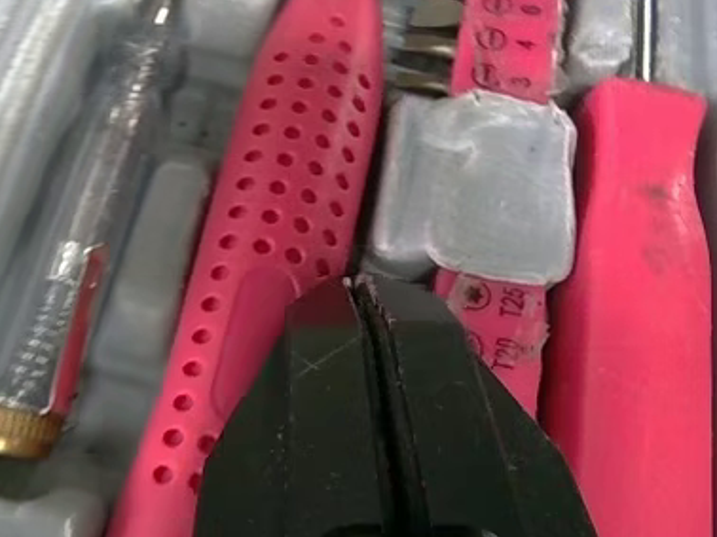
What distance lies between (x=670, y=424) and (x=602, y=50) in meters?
0.07

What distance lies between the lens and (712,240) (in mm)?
122

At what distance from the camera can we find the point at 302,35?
0.12 metres

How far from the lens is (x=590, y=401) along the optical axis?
0.10 metres

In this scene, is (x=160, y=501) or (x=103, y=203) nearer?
(x=160, y=501)

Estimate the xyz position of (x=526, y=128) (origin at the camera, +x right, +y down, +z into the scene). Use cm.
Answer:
(2.6, -2.2, 12.2)

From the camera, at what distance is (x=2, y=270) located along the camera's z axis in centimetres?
9.9

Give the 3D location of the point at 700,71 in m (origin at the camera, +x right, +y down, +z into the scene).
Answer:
(0.059, -0.034, 0.135)

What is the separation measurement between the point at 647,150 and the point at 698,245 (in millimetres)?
17

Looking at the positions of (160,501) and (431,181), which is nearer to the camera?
(160,501)

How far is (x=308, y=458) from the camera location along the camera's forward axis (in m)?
0.06

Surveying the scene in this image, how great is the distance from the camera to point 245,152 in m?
0.11

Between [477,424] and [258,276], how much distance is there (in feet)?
0.14

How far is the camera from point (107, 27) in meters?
0.12

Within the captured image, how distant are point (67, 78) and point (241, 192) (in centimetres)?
3.4

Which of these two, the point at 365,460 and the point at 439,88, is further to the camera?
the point at 439,88

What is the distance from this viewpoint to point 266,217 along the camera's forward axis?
10.6cm

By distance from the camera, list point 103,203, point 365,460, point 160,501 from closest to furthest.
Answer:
1. point 365,460
2. point 160,501
3. point 103,203

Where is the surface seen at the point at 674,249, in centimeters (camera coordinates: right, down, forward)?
(4.6, -0.3, 11.5)

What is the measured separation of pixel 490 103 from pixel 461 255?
0.03 metres

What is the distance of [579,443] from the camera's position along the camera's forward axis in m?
0.10

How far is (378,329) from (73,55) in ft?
0.22

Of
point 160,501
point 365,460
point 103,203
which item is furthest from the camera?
point 103,203
